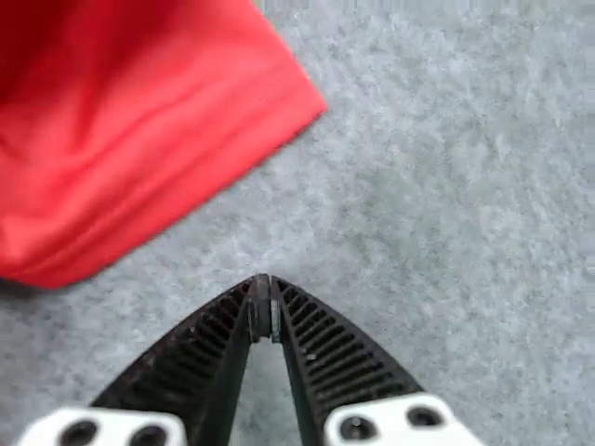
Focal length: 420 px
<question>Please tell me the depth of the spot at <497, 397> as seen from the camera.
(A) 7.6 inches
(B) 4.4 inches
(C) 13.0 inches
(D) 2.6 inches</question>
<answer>A</answer>
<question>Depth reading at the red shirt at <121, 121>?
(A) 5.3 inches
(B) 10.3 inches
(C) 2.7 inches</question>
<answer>A</answer>
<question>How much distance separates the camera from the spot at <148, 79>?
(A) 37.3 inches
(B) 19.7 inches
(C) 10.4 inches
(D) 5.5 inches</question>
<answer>D</answer>
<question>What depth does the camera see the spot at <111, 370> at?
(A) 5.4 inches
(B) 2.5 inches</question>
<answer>A</answer>
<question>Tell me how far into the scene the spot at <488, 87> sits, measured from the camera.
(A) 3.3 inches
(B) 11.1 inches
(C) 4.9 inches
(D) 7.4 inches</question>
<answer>D</answer>
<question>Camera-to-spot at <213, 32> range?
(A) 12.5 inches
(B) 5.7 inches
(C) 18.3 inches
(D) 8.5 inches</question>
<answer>B</answer>
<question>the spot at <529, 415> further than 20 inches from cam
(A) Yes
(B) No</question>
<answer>B</answer>
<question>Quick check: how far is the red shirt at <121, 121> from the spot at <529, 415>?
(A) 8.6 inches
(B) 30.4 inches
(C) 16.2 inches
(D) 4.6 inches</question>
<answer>A</answer>
